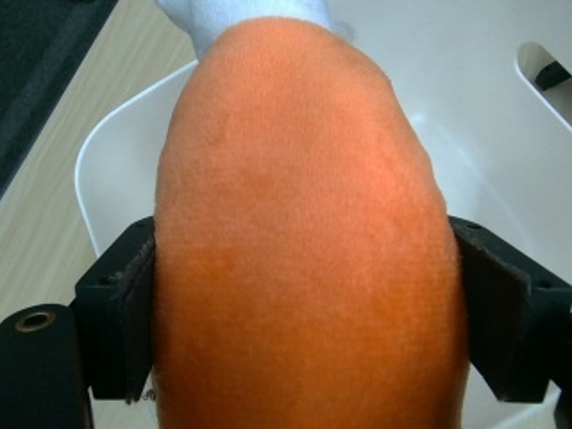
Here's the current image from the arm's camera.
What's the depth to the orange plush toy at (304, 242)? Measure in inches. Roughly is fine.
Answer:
Roughly 3 in from the viewpoint.
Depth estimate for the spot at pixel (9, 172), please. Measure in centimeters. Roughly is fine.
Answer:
114 cm or so.
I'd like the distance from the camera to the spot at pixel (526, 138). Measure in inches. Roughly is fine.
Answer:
The depth is 10 in.
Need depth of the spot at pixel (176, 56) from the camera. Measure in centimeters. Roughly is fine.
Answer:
It's 37 cm away.
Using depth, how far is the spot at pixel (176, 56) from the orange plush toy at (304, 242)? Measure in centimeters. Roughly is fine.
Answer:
Somewhere around 36 cm.
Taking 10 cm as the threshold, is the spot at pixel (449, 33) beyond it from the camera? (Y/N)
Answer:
Y
